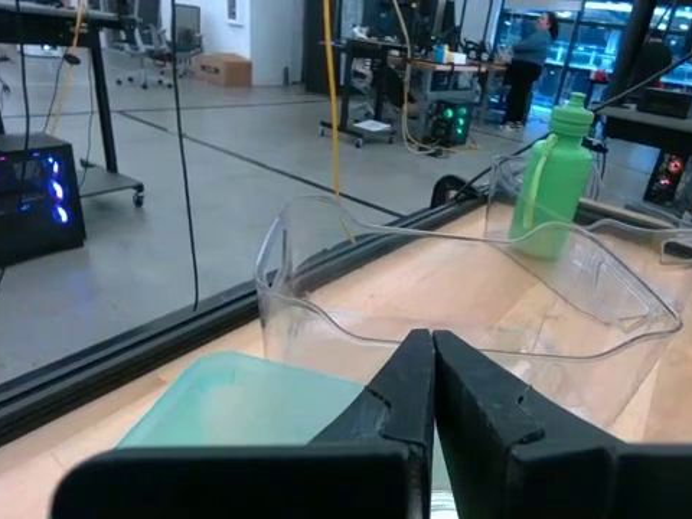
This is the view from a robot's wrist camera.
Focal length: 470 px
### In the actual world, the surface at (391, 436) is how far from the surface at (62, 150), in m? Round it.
2.4m.

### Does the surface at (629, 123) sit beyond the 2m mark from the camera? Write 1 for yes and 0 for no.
0

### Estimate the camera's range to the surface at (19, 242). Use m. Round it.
2.0m.

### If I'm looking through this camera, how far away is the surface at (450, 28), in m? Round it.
4.3m.

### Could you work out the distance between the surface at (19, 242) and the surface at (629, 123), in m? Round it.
2.3m.

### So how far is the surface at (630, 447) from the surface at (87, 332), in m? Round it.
1.9m.

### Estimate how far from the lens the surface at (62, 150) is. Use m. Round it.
2.1m.

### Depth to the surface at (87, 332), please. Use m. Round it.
1.7m.

